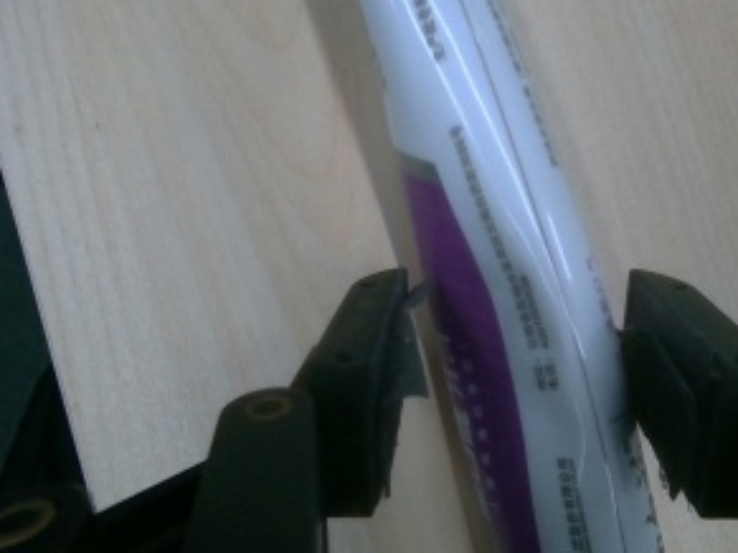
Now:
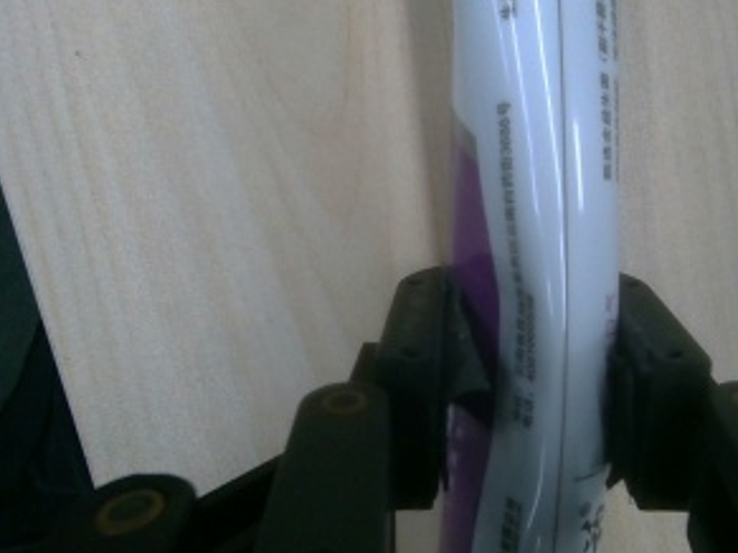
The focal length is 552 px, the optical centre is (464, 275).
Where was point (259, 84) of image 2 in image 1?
[258, 138]
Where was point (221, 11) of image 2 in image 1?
[223, 80]
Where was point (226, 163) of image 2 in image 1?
[231, 208]
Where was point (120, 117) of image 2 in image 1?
[134, 176]
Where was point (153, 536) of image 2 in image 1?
on the gripper
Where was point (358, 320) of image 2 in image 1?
hidden
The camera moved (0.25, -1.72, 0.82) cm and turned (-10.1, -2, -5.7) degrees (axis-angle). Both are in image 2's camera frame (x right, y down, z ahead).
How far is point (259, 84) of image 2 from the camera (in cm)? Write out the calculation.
In image 1: (258, 138)
Lens distortion: small
Without the rotation = (258, 138) rotated by (10.1, 2, 5.7) degrees = (287, 11)
Shift in y = 11 - 84 = -73 px
Pixels from centre = 11 - 275 = -264 px
Depth = (focal length · move down - pixels from centre · move ahead) / shift = (552 · (-1.72) - (-264) · 0.82) / (-73) = (-949.44 - (-216.48)) / (-73) = -732.96 / (-73) = 10.0 cm
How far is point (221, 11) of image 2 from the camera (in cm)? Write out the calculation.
In image 1: (223, 80)
Lens distortion: small
Without the rotation = (223, 80) rotated by (10.1, 2, 5.7) degrees = (253, -59)
Shift in y = -59 - 11 = -70 px
Pixels from centre = -59 - 275 = -334 px
Depth = (focal length · move down - pixels from centre · move ahead) / shift = (552 · (-1.72) - (-334) · 0.82) / (-70) = (-949.44 - (-273.88)) / (-70) = -675.56 / (-70) = 9.7 cm
